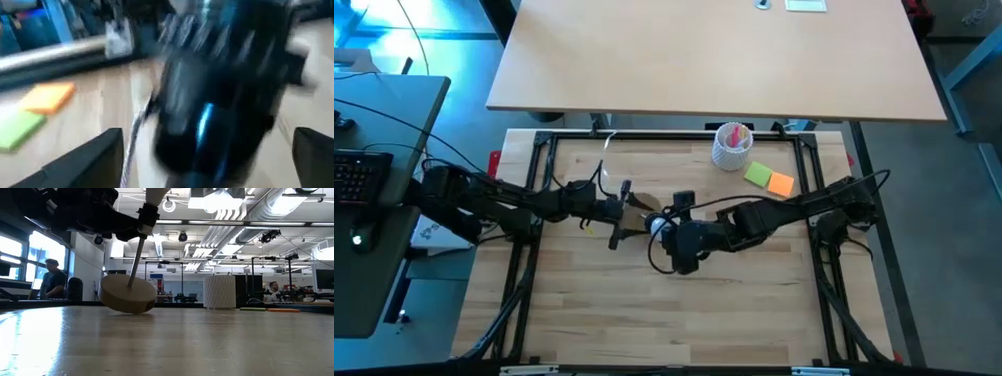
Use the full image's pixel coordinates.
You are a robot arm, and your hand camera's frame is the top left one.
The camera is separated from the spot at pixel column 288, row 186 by 312 mm.
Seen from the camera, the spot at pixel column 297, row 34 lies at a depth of 595 mm.
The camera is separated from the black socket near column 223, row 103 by 104 mm.
